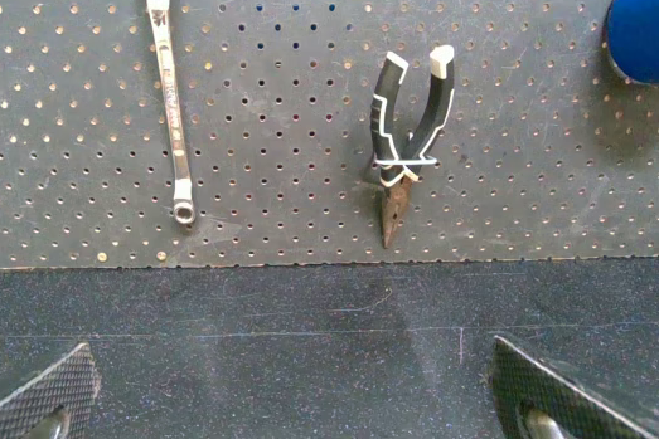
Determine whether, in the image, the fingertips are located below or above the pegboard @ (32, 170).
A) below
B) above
A
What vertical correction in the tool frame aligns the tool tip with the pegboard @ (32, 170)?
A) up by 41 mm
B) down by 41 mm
B
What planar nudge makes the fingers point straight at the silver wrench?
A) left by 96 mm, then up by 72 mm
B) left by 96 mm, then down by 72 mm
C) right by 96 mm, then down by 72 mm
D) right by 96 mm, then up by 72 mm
A
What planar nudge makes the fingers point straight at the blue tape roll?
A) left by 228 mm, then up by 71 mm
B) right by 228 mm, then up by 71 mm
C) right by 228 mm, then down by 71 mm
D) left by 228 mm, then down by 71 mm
B
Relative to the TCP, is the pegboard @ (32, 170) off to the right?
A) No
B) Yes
A
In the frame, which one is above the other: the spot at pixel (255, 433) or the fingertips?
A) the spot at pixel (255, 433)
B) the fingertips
B
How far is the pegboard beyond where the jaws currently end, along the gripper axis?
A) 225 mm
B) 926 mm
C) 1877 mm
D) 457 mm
A
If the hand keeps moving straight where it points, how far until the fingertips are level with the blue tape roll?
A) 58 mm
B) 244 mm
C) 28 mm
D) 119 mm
B
